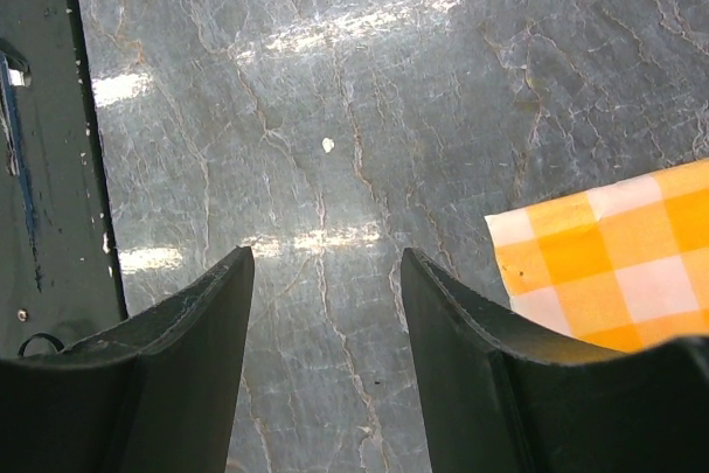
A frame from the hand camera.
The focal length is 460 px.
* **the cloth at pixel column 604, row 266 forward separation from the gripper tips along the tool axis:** 26 millimetres
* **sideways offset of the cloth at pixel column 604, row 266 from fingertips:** right: 123 millimetres
